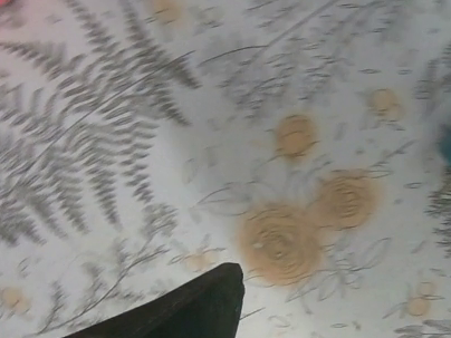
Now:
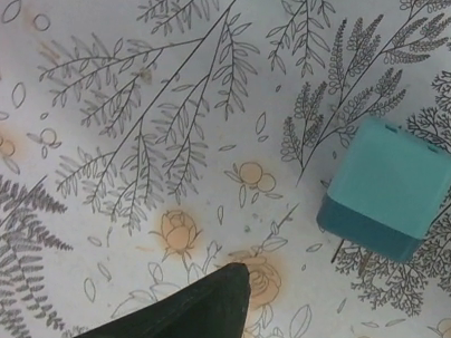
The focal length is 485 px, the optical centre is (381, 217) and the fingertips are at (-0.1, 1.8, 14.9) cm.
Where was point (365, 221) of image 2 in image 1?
out of view
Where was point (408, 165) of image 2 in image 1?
out of view
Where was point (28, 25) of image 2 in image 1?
out of view
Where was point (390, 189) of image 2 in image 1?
out of view
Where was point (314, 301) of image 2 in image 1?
[395, 236]
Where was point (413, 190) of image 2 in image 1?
out of view
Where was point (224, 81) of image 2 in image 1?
[389, 11]
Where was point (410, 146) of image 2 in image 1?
out of view
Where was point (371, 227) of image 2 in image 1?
out of view
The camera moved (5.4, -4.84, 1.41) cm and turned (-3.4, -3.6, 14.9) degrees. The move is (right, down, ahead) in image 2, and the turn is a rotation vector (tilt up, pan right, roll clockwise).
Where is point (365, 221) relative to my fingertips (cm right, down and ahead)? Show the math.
Match in image 1: out of view, so can't triangulate
Estimated depth ≈ 18.4 cm
Right of the camera = (x - centre x) × depth / focal length = (365 - 381) × 18.4 / 485 = -0.6 cm
Down from the camera = (y - centre y) × depth / focal length = (221 - 217) × 18.4 / 485 = 0.2 cm
From the fingertips = (right, down, depth) - fingertips = (-0.6, 0.2, 18.4) - (-0.1, 1.8, 14.9) = (-0.5, -1.6, 3.5) cm
Between the fingers? no
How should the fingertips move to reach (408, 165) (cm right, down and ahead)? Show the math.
Match in image 1: out of view, so can't triangulate
Estimated depth ≈ 17.9 cm
Right of the camera = (x - centre x) × depth / focal length = (408 - 381) × 17.9 / 485 = 1.0 cm
Down from the camera = (y - centre y) × depth / focal length = (165 - 217) × 17.9 / 485 = -1.9 cm
From the fingertips = (right, down, depth) - fingertips = (1.0, -1.9, 17.9) - (-0.1, 1.8, 14.9) = (1.1, -3.7, 3.0) cm
Between the fingers? no
